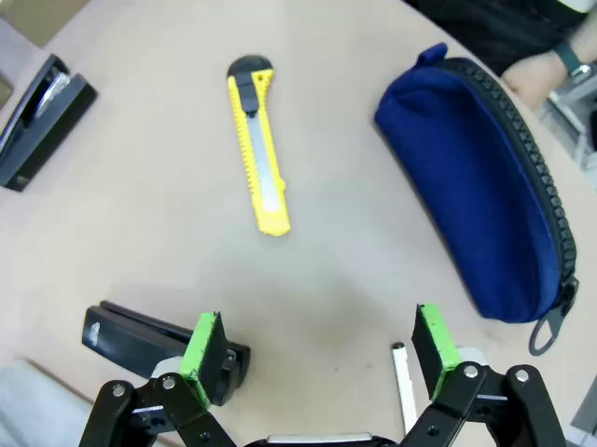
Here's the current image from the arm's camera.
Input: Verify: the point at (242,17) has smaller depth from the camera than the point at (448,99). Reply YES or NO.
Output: NO
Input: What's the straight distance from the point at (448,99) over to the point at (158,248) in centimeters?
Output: About 23.5 centimeters
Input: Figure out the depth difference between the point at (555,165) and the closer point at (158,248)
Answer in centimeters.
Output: About 5.6 centimeters
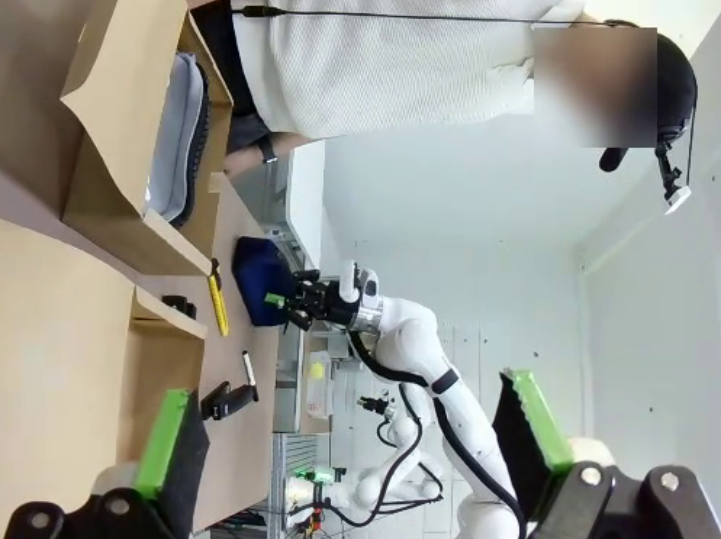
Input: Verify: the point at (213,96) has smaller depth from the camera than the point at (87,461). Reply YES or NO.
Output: NO
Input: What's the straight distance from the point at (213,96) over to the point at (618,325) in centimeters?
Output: About 392.7 centimeters
